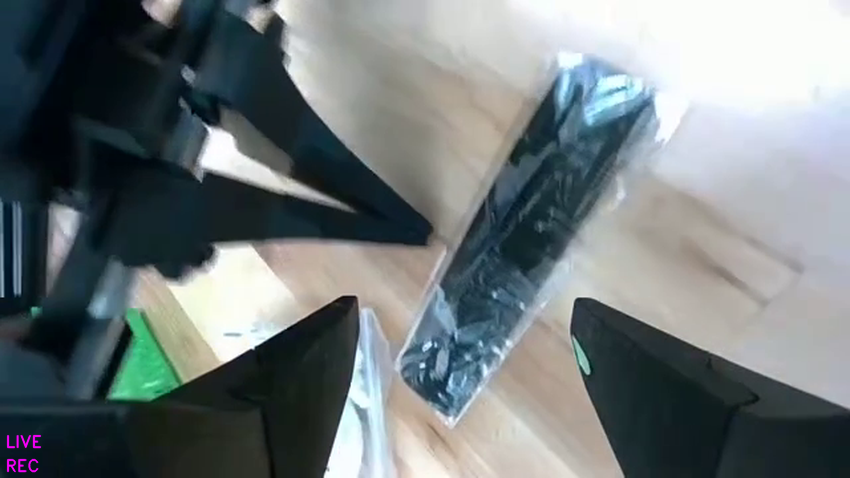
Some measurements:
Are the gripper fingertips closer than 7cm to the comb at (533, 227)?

yes

